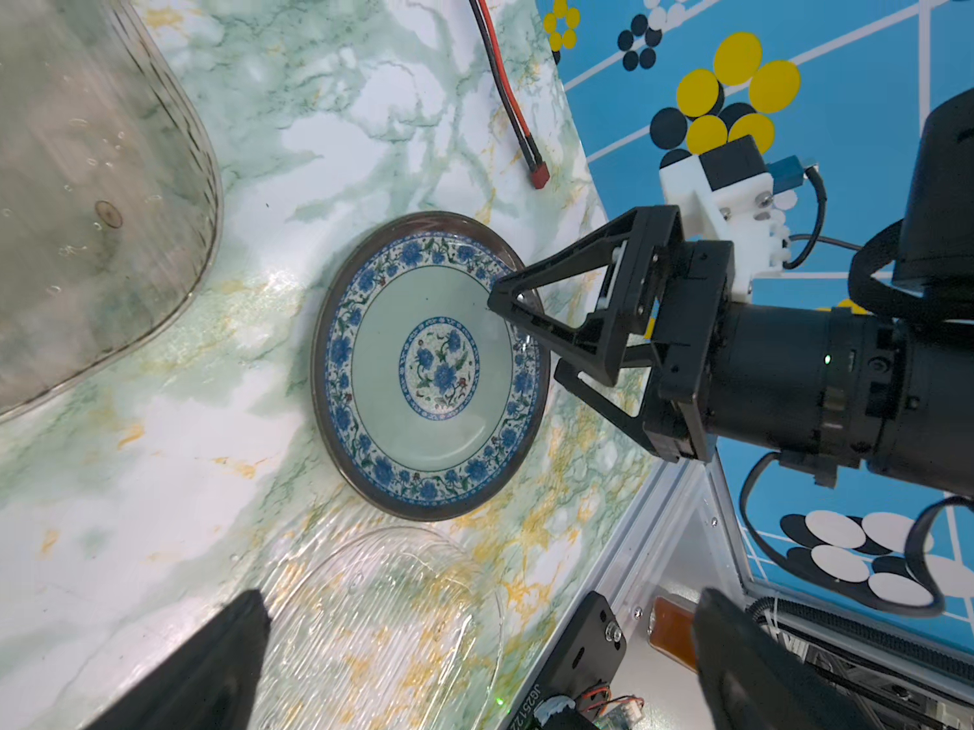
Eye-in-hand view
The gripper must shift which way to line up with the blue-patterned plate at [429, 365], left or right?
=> left
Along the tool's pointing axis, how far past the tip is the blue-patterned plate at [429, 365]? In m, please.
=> 0.153
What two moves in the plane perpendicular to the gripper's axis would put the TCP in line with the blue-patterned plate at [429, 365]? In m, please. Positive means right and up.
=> (-0.024, -0.021)
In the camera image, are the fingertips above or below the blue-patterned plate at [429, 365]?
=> below
